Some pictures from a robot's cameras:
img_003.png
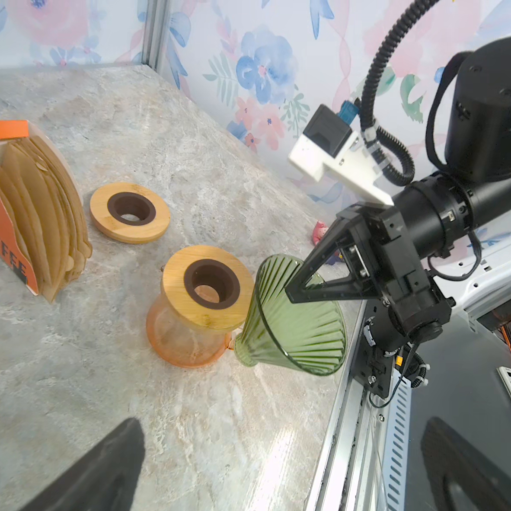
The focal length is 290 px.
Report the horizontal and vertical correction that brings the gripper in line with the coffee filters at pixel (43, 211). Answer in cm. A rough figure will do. left by 24 centimetres and up by 0 centimetres
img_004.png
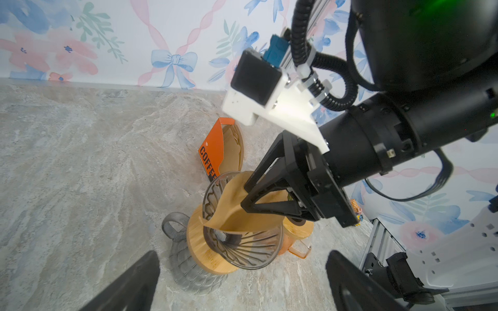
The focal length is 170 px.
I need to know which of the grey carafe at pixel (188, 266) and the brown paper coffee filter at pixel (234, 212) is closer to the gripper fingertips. the brown paper coffee filter
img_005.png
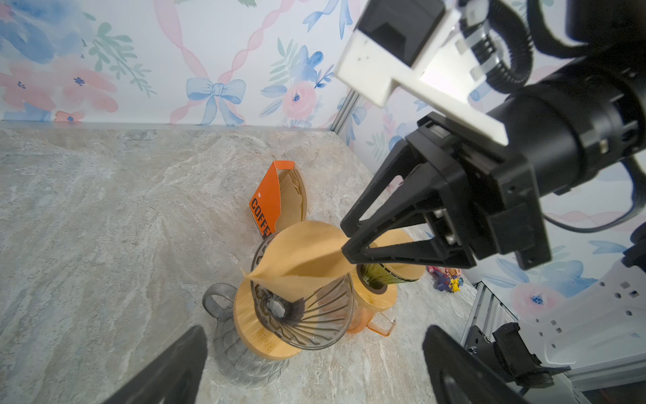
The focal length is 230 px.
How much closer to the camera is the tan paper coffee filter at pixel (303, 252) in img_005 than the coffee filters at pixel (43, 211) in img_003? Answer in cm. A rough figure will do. 11 centimetres
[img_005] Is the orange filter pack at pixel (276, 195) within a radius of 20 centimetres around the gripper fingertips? nope
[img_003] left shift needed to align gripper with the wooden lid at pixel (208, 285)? yep
